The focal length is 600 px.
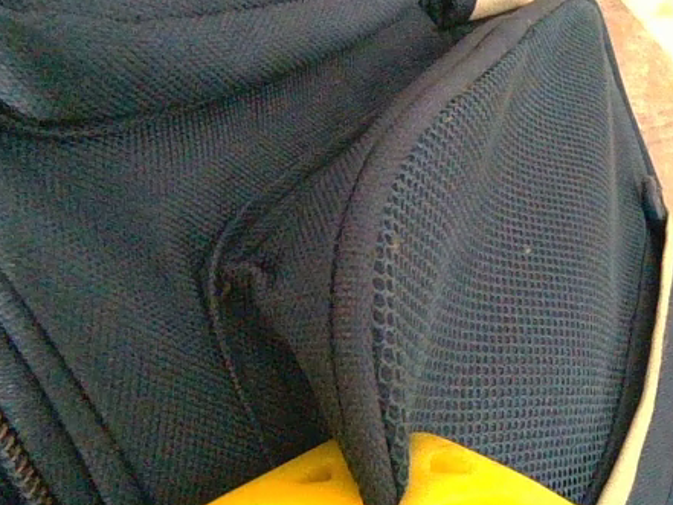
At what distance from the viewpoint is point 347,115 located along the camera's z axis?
0.128 meters

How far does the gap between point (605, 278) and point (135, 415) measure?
0.113 metres

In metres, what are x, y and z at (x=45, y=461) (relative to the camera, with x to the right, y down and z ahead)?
(-0.038, 0.027, 0.081)

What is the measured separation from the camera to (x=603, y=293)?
0.143 metres

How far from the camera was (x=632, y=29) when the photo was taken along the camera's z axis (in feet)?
1.763

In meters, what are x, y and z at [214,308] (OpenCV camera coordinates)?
(-0.019, 0.009, 0.097)

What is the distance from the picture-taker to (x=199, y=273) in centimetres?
9.9

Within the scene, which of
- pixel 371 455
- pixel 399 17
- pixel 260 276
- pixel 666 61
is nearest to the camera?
pixel 371 455

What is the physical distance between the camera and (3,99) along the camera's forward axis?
0.080 m

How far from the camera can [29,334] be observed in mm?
80

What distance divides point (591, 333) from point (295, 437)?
0.076m

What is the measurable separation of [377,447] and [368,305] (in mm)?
18

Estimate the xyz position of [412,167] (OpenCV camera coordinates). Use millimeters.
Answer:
(12, -13, 90)

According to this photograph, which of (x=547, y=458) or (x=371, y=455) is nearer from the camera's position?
(x=371, y=455)

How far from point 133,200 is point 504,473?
6.7 cm

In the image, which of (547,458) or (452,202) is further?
(547,458)

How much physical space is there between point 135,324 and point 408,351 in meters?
0.040

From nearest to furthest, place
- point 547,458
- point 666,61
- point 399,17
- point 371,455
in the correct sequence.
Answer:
point 371,455
point 547,458
point 399,17
point 666,61

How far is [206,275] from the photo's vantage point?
99 mm

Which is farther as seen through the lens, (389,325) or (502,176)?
(502,176)

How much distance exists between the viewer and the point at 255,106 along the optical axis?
0.113 metres

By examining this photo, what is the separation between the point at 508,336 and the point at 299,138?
0.057 meters

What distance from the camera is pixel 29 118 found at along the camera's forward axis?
0.084 meters
